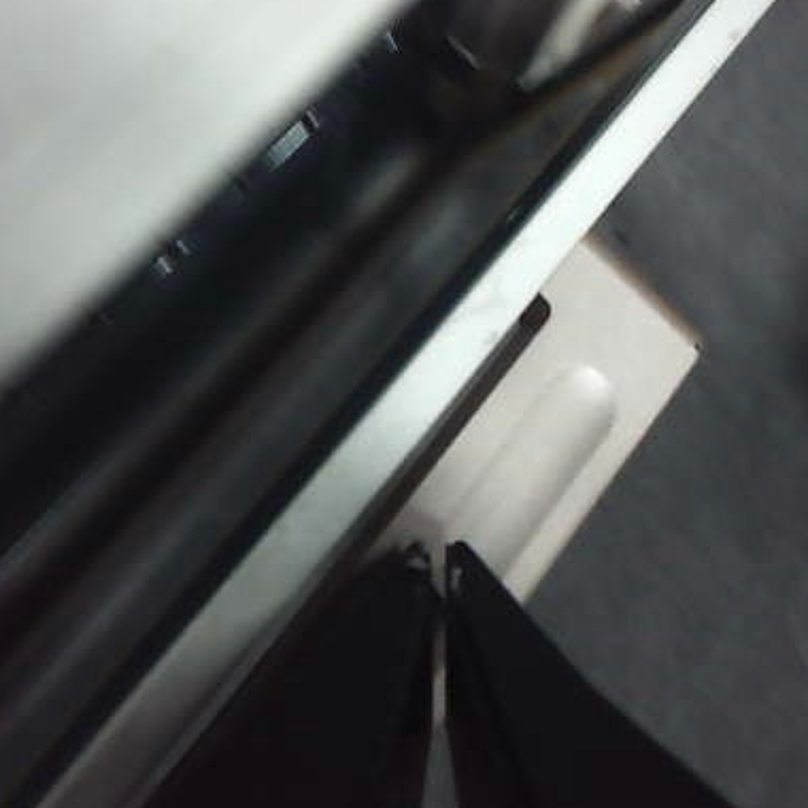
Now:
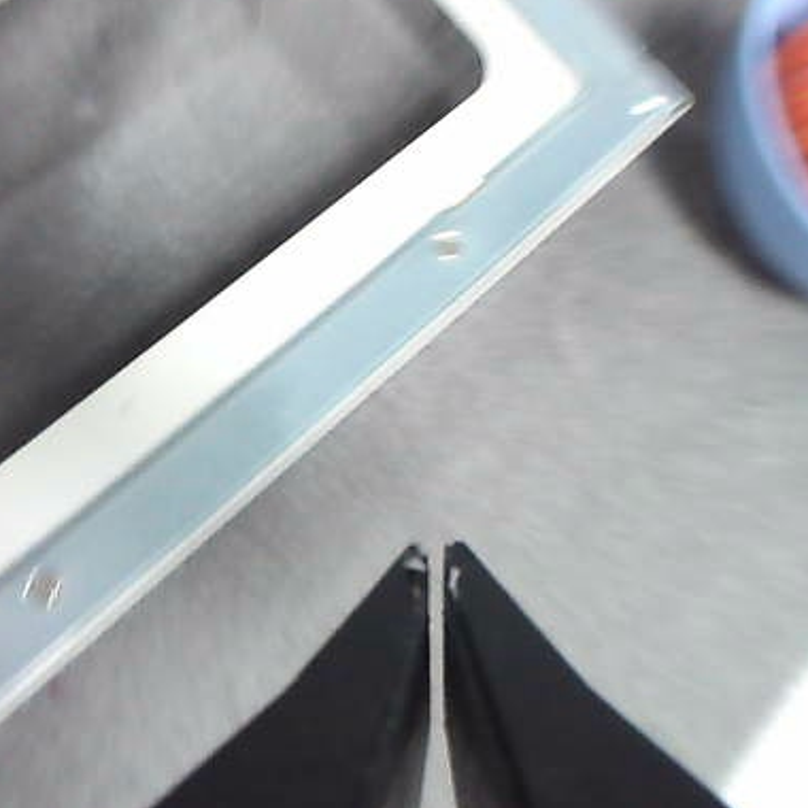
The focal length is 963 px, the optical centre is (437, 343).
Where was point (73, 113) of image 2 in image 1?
hidden
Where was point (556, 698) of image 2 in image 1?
on the gripper
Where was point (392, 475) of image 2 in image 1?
out of view
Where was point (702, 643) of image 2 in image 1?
out of view
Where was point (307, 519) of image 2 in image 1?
out of view
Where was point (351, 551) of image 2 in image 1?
out of view
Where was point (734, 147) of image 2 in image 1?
out of view
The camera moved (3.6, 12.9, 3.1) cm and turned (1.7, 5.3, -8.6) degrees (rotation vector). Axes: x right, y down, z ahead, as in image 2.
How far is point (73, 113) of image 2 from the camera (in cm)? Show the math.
Same point in image 1: hidden, so can't triangulate
Depth ≈ 27.0 cm
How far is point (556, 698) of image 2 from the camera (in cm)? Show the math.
Same point in image 1: it moves with the camera, so can't triangulate
Depth ≈ 8.3 cm
